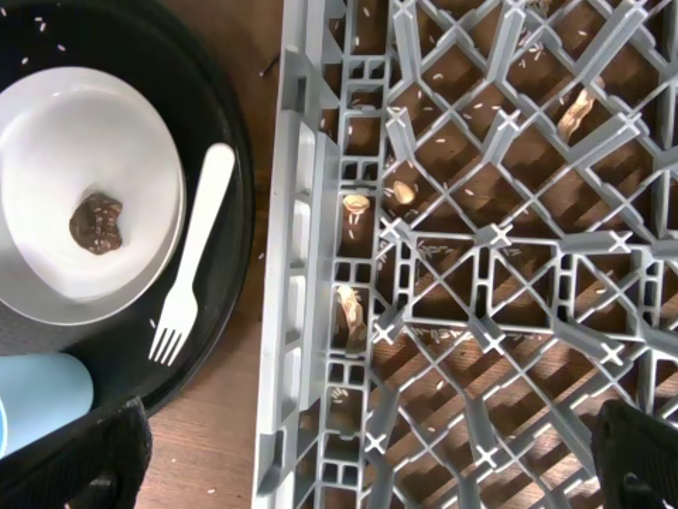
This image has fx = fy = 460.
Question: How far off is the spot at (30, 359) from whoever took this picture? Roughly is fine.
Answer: 32 cm

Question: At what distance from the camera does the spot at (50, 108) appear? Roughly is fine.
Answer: 36 cm

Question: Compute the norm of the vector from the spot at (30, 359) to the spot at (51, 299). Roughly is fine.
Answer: 5 cm

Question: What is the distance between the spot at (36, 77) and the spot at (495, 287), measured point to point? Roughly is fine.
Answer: 36 cm

